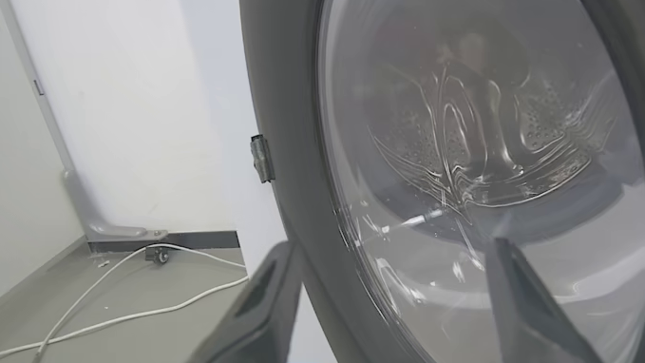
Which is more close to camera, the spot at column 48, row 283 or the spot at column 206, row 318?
The spot at column 206, row 318, I think.

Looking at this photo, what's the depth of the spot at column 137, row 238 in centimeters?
133 cm or so.

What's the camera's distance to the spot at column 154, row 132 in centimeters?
123 cm, roughly.

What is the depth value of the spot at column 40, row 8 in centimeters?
Looks like 117 cm.

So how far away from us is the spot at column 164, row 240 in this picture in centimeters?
The spot at column 164, row 240 sits about 134 cm away.

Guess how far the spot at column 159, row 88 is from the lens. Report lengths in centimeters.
Close to 118 cm.

